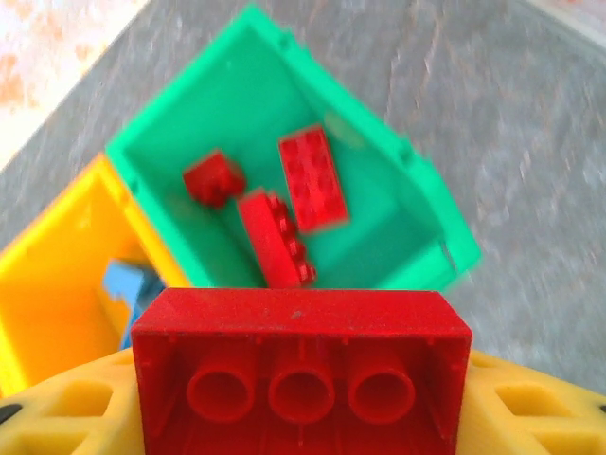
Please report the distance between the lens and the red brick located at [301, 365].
6.0 cm.
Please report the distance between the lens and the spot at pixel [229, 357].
6.1 cm.
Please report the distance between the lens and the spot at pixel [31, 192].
33.6 cm.
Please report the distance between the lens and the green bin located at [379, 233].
23.8 cm.
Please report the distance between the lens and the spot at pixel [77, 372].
7.3 cm.
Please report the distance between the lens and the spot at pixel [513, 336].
21.0 cm.
